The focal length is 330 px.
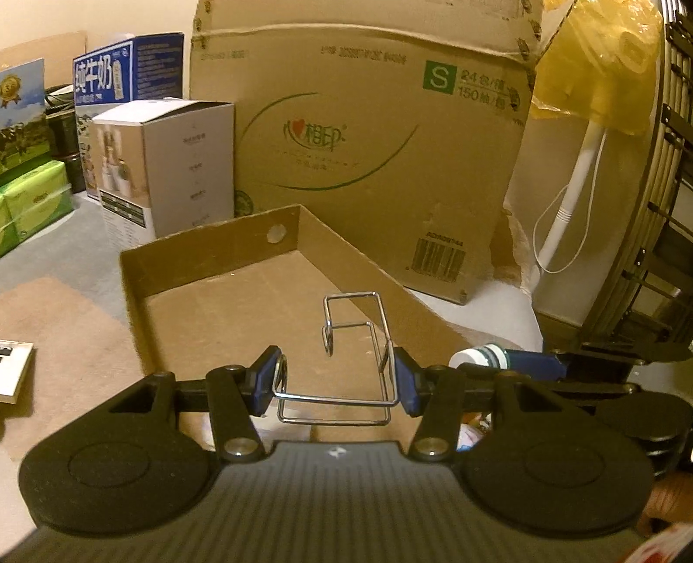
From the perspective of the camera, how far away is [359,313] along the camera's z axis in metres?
0.336

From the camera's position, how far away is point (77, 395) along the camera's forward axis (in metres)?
0.198

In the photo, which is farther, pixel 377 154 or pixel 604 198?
pixel 604 198

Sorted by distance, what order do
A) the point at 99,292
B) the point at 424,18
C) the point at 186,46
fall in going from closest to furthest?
1. the point at 424,18
2. the point at 99,292
3. the point at 186,46

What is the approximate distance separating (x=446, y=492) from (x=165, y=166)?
1.103 ft

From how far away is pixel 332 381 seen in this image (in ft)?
0.879

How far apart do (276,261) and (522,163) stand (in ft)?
2.492

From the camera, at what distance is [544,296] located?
0.953m

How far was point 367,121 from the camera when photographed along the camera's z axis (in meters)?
0.291

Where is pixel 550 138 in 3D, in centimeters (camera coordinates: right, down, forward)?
(53.7, -37.0, 67.1)

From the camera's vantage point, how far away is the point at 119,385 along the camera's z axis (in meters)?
0.221

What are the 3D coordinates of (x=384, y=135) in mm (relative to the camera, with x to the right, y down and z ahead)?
(38, -141, 293)

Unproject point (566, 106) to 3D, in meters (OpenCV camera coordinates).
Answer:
(0.475, -0.370, 0.504)

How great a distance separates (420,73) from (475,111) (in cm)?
6.0

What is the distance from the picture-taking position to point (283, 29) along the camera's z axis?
0.850ft

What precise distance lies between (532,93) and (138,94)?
0.452 meters

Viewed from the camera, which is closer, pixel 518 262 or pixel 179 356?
pixel 179 356

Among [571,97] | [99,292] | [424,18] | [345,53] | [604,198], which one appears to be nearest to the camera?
[424,18]

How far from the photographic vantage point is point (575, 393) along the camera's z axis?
110 millimetres

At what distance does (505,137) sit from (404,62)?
11.4 centimetres

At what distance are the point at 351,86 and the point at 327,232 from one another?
15.4 centimetres

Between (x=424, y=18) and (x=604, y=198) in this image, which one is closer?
(x=424, y=18)

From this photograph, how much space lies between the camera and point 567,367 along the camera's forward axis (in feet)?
0.521
